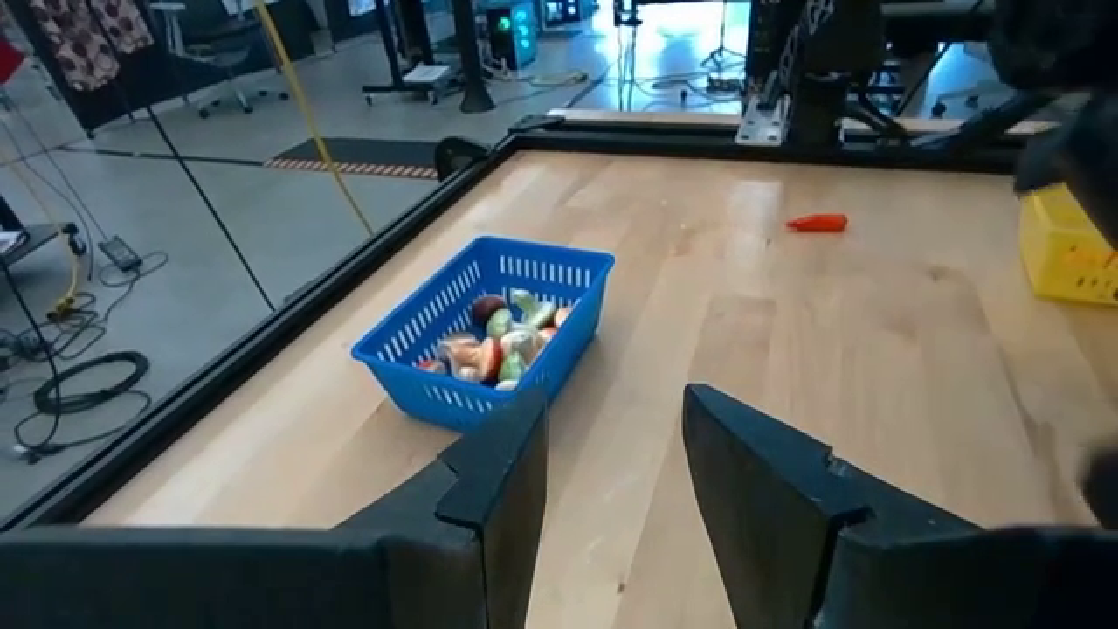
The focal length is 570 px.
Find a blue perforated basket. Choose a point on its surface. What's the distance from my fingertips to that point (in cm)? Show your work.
Where the fingertips would meet: at (616, 419), depth ~ 11.0 cm
Blue perforated basket: at (498, 264), depth ~ 43.3 cm
Ahead = object depth - fingertip depth = 43.3 - 11.0 = 32.3 cm
Right of the fingertips ~ -6.0 cm
Down from the fingertips ~ -6.1 cm
Distance = sqrt(ahead**2 + right**2 + down**2) = sqrt(32.3**2 + (-6.0)**2 + (-6.1)**2) = 33.4 cm
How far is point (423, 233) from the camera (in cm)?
57.7
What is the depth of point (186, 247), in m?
2.550
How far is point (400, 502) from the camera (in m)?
0.063
